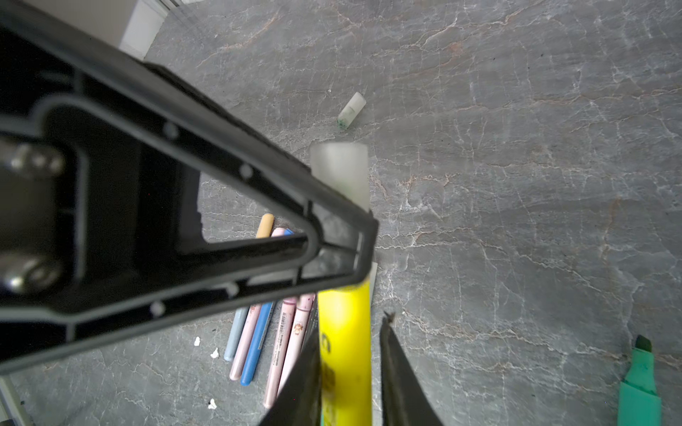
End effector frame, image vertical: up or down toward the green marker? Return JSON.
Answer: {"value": "down"}
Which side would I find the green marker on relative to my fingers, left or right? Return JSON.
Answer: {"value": "right"}
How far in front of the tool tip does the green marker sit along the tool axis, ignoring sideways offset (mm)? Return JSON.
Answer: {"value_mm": 10}
